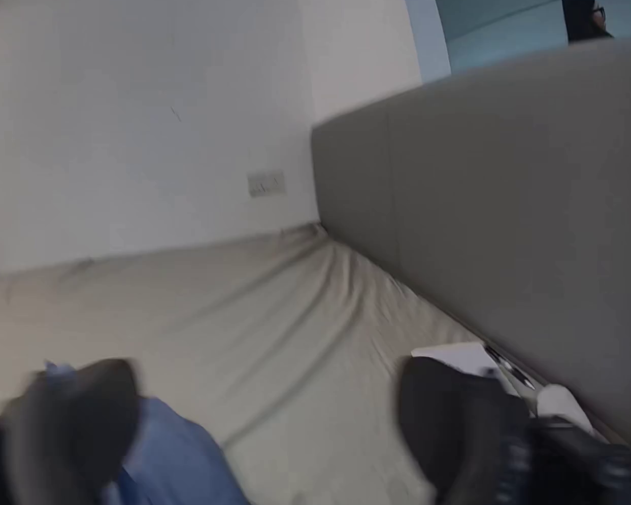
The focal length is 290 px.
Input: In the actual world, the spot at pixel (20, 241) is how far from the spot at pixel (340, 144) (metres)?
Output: Approx. 1.770m.
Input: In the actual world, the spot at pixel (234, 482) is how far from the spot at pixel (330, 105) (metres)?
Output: Approx. 1.281m.
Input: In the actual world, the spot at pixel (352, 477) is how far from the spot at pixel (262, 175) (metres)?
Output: Approx. 1.292m.
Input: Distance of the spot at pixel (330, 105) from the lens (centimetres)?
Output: Approx. 114.4cm.
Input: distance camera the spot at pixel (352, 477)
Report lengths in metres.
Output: Approx. 0.300m.
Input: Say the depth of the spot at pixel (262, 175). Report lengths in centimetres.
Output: Approx. 136.1cm.
